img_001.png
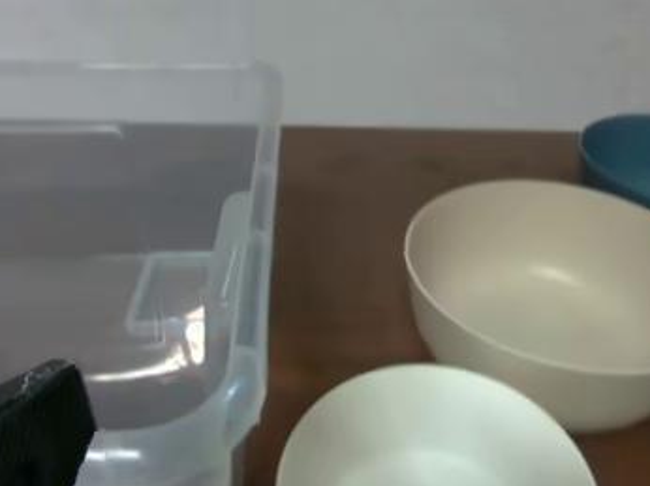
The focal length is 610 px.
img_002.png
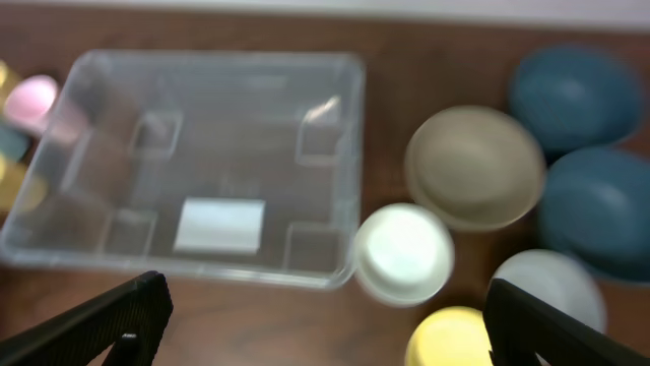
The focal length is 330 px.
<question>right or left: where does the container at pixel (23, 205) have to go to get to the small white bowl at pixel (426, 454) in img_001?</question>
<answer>right</answer>
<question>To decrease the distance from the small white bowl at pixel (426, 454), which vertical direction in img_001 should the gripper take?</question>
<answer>down</answer>
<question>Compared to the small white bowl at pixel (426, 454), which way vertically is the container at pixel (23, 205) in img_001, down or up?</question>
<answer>up</answer>
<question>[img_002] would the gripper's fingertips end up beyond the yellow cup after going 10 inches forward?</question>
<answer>yes</answer>
